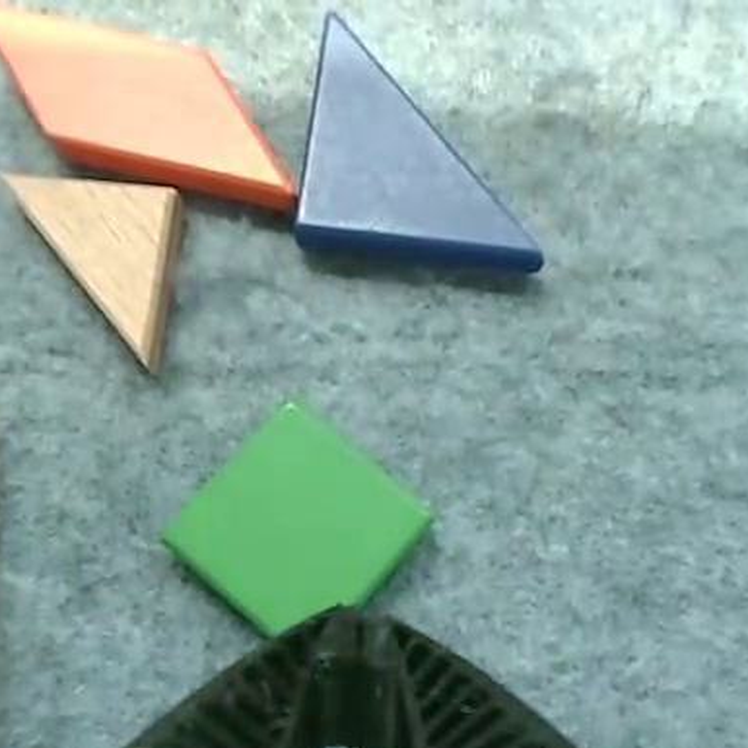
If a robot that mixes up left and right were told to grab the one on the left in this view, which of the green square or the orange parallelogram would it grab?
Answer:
the green square
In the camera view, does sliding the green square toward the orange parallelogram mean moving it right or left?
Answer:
left
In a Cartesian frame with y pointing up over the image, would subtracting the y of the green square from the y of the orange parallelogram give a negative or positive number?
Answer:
positive
